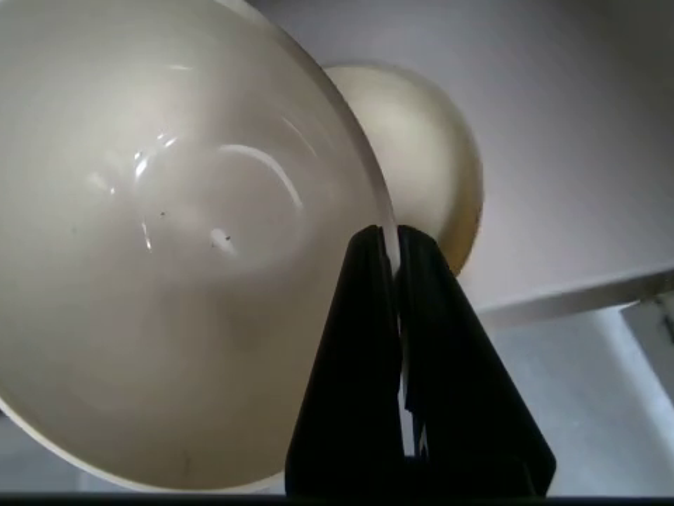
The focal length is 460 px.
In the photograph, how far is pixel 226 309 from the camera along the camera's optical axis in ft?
0.60

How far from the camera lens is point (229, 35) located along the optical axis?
13.4 centimetres

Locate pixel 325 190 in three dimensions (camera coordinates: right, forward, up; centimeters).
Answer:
(-0.4, 15.8, 2.1)

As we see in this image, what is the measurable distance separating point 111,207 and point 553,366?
0.54 metres

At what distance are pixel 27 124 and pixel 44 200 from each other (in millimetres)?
26

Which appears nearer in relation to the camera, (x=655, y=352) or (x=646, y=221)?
(x=646, y=221)

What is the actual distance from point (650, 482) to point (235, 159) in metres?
0.59

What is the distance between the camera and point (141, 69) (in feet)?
0.50

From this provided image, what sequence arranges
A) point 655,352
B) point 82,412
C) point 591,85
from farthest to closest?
point 655,352
point 591,85
point 82,412

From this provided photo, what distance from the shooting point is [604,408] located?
0.53 metres

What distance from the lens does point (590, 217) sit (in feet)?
0.67

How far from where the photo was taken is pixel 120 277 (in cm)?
18.0

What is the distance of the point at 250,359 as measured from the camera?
0.17 meters

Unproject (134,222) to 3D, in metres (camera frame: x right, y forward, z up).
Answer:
(-0.078, 0.181, 0.012)

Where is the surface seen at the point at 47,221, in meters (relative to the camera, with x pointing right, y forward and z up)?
(-0.102, 0.167, 0.011)

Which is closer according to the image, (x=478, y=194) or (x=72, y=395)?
(x=72, y=395)

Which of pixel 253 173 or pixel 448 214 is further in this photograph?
pixel 448 214

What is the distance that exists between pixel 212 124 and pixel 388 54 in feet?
0.41

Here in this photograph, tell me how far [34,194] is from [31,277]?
0.03 metres

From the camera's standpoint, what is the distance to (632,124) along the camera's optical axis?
204 mm

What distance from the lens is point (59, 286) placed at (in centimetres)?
16.9

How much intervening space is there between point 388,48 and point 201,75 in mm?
130

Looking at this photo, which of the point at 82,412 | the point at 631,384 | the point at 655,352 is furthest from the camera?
the point at 631,384
